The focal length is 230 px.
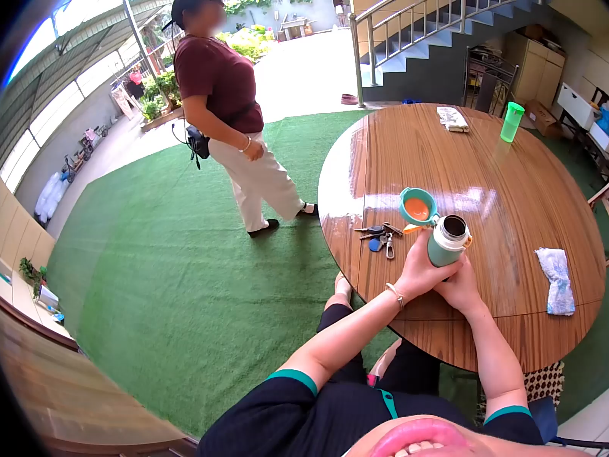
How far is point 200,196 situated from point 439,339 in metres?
2.034

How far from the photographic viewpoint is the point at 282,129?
210.5 centimetres

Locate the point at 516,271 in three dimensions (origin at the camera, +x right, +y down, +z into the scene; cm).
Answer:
(49.3, 10.0, 37.1)

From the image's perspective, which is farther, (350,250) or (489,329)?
(350,250)

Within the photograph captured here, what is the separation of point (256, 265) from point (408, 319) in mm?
1107

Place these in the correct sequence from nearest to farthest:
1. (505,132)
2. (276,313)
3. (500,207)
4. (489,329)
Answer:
(489,329) < (500,207) < (505,132) < (276,313)

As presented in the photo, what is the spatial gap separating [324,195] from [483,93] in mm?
1430

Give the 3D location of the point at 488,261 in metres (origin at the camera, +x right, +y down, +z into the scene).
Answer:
(0.421, 0.076, 0.413)

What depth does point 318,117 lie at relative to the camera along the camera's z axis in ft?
6.841

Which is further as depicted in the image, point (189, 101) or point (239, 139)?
point (239, 139)

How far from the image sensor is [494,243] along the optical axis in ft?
1.396

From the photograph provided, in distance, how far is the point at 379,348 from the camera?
3.298 ft

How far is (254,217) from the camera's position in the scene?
1.382 meters

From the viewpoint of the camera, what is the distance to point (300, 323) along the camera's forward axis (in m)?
1.169

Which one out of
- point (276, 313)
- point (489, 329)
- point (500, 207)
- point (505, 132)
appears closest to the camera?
point (489, 329)

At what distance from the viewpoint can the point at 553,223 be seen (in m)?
0.388

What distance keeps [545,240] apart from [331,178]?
66.4cm

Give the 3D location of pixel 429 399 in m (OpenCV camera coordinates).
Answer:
(0.189, 0.274, 0.257)

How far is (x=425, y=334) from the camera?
0.372m

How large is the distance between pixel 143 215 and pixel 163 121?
8.205 feet

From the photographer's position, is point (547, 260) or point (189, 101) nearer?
point (547, 260)

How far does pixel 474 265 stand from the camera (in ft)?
1.395

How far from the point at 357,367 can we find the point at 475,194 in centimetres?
59.8
